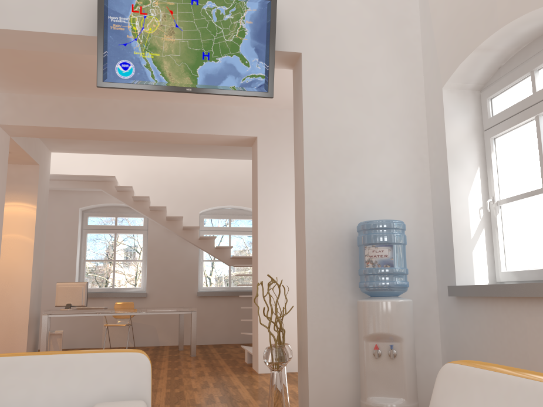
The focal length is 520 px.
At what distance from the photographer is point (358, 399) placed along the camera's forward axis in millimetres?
4046

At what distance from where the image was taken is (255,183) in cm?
689

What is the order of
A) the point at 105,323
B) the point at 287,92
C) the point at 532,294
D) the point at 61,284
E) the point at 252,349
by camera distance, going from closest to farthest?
the point at 532,294
the point at 287,92
the point at 252,349
the point at 61,284
the point at 105,323

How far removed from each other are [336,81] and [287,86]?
5.92ft

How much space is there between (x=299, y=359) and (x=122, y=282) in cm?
852

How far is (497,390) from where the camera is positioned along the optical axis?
1.89 m

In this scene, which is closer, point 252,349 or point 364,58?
point 364,58

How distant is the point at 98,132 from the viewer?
21.7 feet

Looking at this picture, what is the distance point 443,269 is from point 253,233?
10.4 feet

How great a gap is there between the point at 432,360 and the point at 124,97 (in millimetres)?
4683

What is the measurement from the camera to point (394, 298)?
3.81m

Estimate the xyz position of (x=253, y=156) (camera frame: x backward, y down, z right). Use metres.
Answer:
(-7.11, -0.65, -0.24)

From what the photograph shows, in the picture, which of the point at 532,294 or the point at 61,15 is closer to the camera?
the point at 532,294

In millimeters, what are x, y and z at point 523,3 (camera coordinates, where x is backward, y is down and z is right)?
(-3306, -1278, 1611)

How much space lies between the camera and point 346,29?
4.58 meters

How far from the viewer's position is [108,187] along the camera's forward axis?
31.5 feet

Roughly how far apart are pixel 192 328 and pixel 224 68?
5111mm

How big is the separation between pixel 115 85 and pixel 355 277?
2424mm

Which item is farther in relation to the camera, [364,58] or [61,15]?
[364,58]

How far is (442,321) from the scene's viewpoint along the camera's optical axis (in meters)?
4.23

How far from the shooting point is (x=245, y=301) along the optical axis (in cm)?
1035

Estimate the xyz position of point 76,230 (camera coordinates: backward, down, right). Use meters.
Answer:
(-10.00, 0.51, -3.73)

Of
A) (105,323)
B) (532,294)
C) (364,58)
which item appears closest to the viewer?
(532,294)
